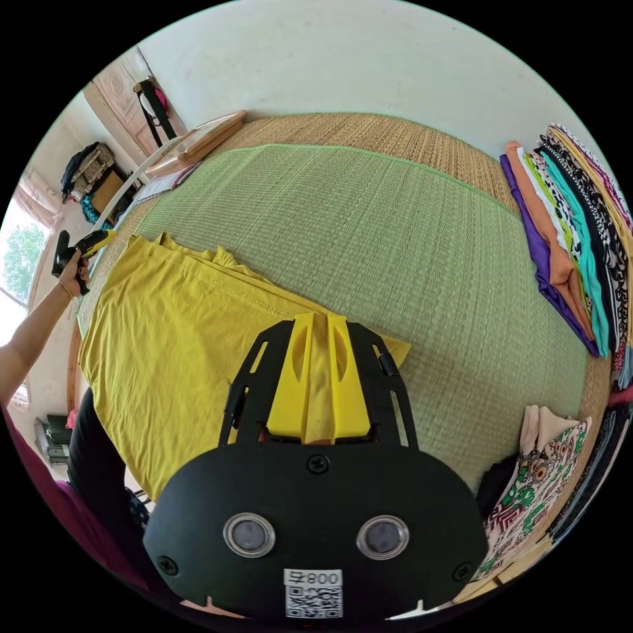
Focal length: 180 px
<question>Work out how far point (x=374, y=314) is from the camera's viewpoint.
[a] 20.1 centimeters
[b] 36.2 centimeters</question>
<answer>a</answer>
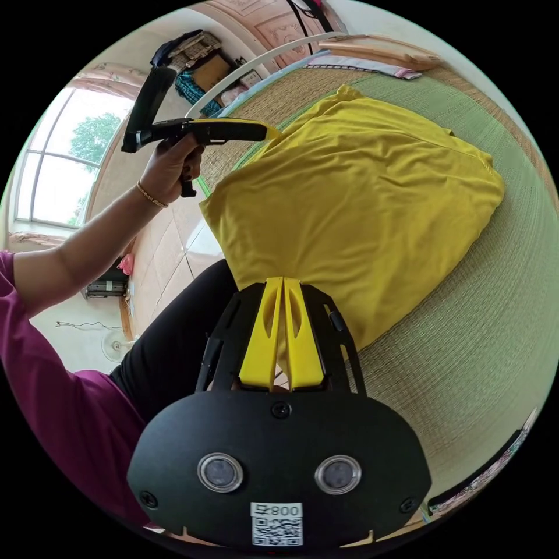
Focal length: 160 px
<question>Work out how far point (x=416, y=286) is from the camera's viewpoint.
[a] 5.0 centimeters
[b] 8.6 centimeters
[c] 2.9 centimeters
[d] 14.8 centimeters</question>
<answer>d</answer>
